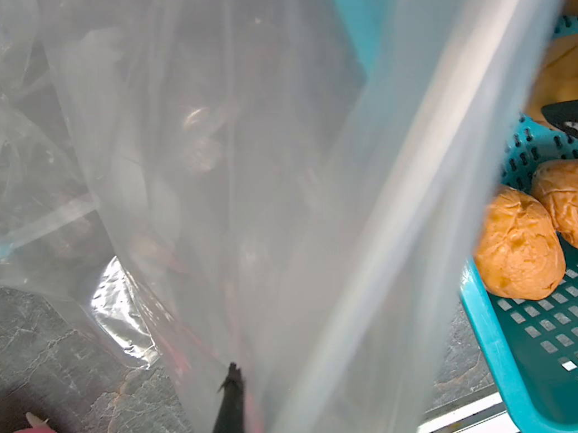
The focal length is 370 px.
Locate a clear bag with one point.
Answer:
(299, 153)

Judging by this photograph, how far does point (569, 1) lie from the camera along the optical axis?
260 mm

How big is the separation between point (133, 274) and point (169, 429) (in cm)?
13.2

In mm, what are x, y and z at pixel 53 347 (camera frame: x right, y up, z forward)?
(-202, -104, 309)

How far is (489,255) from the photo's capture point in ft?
0.854

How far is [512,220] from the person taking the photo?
255 mm

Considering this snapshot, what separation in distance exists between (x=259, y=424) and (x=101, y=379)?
0.981ft

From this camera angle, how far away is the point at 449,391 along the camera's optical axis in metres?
0.339

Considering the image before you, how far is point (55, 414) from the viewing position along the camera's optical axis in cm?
32.1

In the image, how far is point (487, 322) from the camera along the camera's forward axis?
0.208m

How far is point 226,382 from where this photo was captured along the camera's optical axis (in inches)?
3.52

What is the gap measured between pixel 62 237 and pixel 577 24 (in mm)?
422

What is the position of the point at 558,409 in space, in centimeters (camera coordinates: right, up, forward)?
(14.9, -10.0, 23.6)

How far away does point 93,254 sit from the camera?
0.296 meters

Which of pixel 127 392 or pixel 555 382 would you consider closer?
pixel 555 382

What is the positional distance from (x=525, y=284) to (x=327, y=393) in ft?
0.755

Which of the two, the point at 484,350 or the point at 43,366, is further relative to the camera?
the point at 43,366

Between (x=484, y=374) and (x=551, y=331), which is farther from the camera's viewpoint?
(x=484, y=374)
